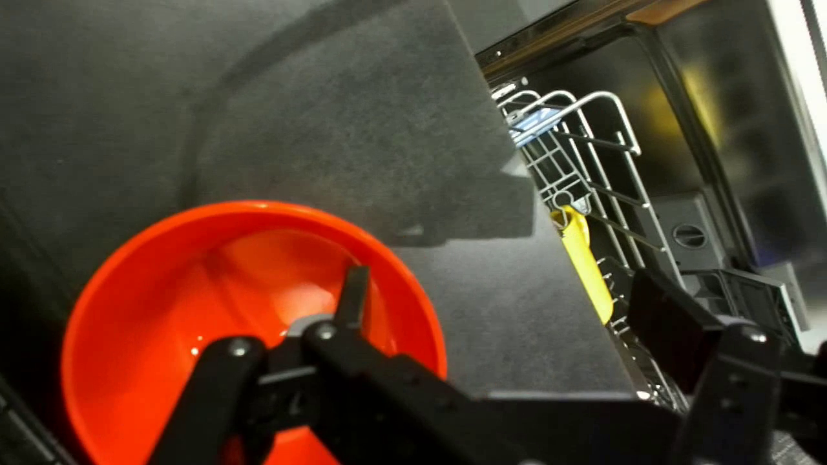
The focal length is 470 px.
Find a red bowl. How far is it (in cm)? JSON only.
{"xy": [156, 303], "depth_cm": 20.0}
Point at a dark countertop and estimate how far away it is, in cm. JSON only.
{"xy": [413, 162], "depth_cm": 20.7}
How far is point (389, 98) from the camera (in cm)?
20.0
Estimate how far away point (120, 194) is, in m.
0.20
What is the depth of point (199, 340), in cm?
21.4
